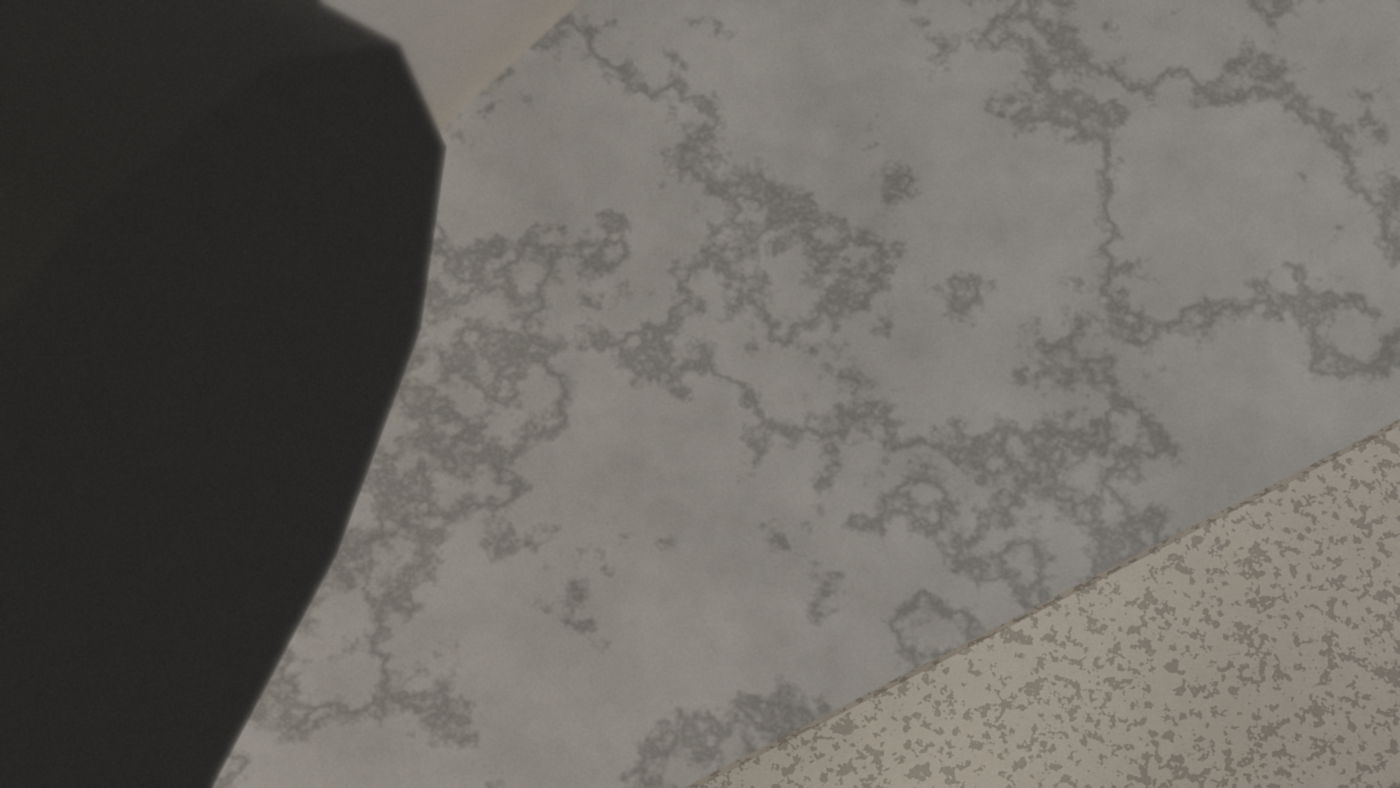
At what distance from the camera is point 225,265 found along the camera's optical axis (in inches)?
9.28

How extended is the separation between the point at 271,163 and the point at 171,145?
0.017m

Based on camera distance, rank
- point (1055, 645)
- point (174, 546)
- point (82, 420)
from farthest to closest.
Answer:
point (1055, 645)
point (174, 546)
point (82, 420)

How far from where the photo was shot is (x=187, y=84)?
222mm

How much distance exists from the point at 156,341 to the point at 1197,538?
2.031 ft

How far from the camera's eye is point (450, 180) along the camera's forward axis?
66.60 inches

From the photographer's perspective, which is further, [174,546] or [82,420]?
[174,546]

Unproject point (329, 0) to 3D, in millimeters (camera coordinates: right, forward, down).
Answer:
(-26, 276, -28)

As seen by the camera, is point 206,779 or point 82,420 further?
point 206,779

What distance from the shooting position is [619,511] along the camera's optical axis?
5.326 feet

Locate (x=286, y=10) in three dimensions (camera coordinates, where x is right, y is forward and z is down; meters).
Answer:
(-0.025, 0.239, -0.023)

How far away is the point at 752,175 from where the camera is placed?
1.698 metres

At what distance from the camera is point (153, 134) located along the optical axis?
218 mm

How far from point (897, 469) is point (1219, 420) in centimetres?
13.8

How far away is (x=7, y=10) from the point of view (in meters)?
0.223

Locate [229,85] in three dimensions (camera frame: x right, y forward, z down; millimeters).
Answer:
(-27, 223, -17)

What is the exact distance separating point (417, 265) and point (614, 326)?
1392 mm

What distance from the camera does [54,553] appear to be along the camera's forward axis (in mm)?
234

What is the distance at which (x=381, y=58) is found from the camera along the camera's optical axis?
0.243 meters

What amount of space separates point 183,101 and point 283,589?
6.6 cm

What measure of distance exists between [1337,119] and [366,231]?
149.9 centimetres

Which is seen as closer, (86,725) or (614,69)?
(86,725)

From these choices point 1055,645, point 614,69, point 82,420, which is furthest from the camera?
point 614,69
